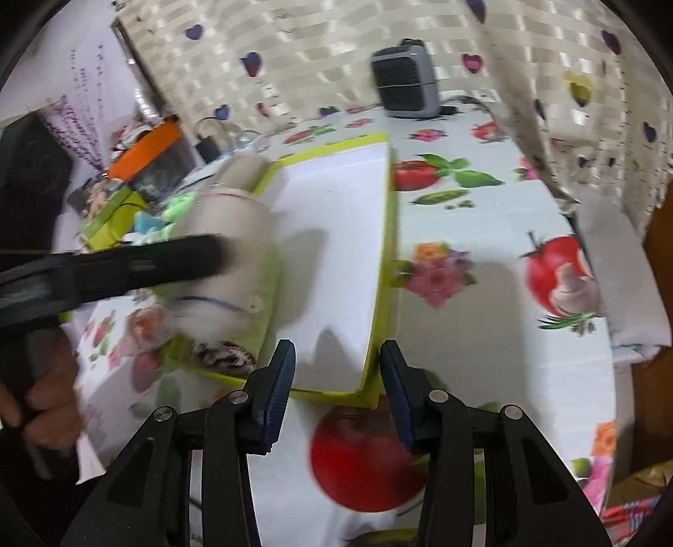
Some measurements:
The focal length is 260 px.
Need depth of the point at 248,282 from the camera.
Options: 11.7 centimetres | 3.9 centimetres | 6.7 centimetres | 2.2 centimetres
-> 11.7 centimetres
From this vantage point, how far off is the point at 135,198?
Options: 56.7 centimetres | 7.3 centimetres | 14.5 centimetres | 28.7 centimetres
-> 56.7 centimetres
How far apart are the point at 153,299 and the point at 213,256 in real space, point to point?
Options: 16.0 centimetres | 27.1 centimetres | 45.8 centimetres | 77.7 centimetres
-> 27.1 centimetres
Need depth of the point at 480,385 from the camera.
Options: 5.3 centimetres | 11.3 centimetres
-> 11.3 centimetres
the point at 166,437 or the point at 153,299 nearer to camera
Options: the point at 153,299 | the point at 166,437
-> the point at 166,437
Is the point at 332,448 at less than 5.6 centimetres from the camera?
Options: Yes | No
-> No
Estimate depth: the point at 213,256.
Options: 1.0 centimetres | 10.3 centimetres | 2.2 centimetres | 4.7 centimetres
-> 10.3 centimetres
